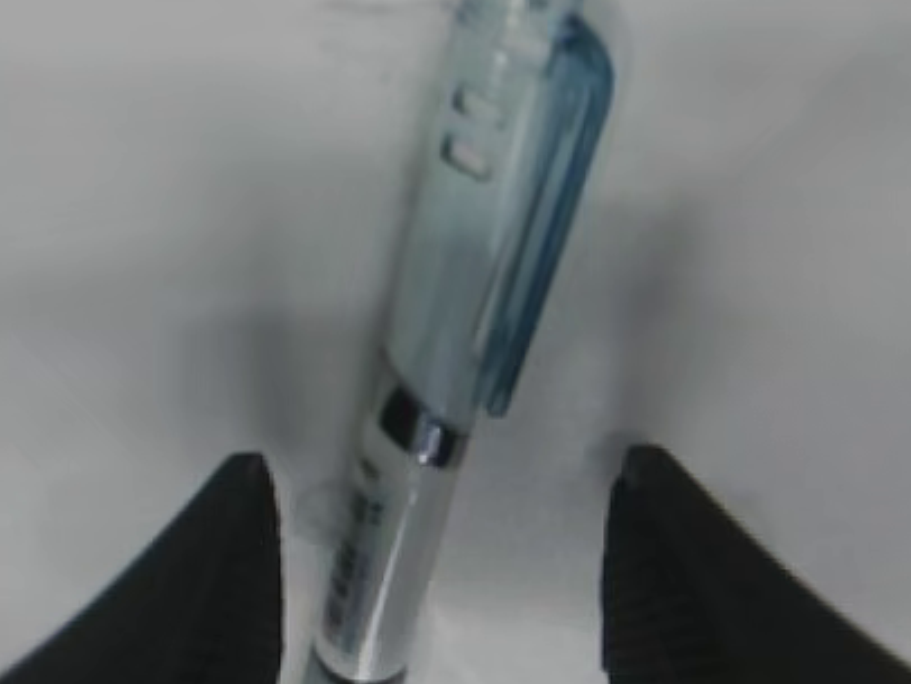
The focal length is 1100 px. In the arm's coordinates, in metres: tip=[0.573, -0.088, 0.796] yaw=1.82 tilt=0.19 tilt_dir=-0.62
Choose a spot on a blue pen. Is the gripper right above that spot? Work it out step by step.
Blue pen: pixel (463, 297)
Going straight down, the gripper lands at: (434, 482)
Offset right in the picture: about 0.003 m
Offset up in the picture: about 0.024 m
Picture right, in the arm's axes = (cos(yaw), sin(yaw)) = (cos(1.82), sin(1.82)) = (-0.247, 0.969)
Picture up, in the arm's axes = (-sin(yaw), cos(yaw)) = (-0.969, -0.247)
Move = offset right * picture right + offset up * picture up = 0.003 * (-0.247, 0.969) + 0.024 * (-0.969, -0.247) = (-0.024, -0.003) m
New position = tip + move = (0.573, -0.088) + (-0.024, -0.003) = (0.549, -0.091) m
Distance to move = sqrt((-0.024)^2 + (-0.003)^2) = 0.024 m
Lined up (within 0.02 m)? 0.024 >= 0.02, so no
